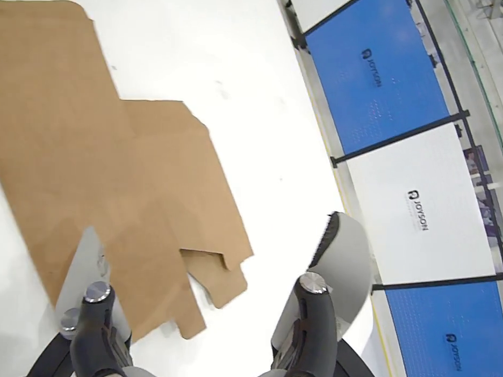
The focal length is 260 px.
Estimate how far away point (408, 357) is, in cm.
261.7
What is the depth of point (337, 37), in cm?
251.4
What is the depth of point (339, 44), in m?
2.514
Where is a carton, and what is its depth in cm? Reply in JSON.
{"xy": [91, 157], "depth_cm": 16.9}
